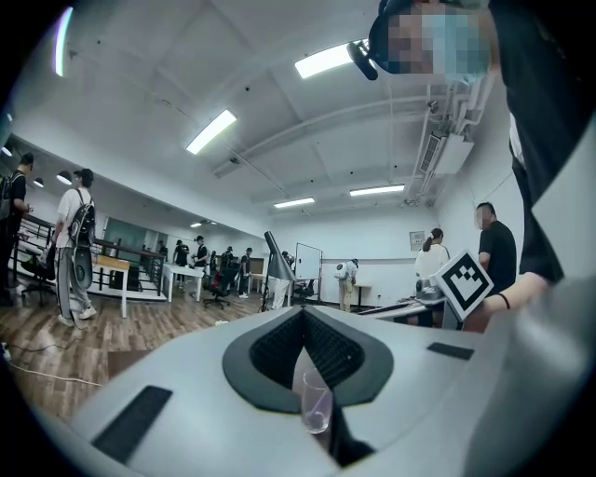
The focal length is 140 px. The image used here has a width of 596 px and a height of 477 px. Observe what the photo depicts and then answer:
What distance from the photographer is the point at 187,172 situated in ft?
9.149

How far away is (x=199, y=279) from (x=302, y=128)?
393.8 cm

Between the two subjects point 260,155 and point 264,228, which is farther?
point 264,228

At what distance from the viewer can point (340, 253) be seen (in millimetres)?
4173

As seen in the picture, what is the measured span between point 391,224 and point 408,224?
499 mm

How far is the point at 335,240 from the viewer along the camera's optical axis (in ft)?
14.172

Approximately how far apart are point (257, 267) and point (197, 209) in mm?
3174

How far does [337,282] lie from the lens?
158.23 inches

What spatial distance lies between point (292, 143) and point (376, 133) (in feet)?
5.227

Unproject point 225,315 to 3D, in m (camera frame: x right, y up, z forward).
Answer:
(-1.426, -1.517, 2.346)

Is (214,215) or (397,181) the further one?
(214,215)

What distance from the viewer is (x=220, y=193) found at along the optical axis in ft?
12.025

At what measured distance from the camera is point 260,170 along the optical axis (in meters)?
3.400

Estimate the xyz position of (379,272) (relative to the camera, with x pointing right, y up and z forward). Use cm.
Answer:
(227.5, -100.0, 362.3)

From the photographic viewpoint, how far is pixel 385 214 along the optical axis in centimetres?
380.8

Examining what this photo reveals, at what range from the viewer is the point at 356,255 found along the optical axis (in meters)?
3.964

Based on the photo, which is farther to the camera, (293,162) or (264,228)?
(264,228)

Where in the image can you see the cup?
(315,410)
